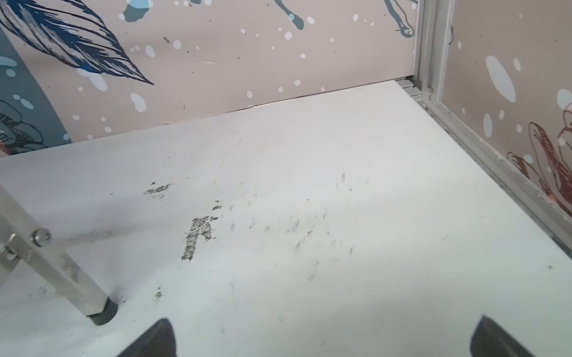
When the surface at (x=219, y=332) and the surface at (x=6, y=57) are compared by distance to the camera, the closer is the surface at (x=219, y=332).
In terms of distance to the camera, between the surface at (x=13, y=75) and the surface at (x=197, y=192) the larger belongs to the surface at (x=13, y=75).
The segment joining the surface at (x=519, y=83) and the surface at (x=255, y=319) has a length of 34.5 centimetres.
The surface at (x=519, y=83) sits 29.4 centimetres from the camera.
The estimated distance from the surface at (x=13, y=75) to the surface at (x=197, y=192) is 33.0 centimetres.
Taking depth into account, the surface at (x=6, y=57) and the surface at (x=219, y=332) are 46.2 centimetres apart.
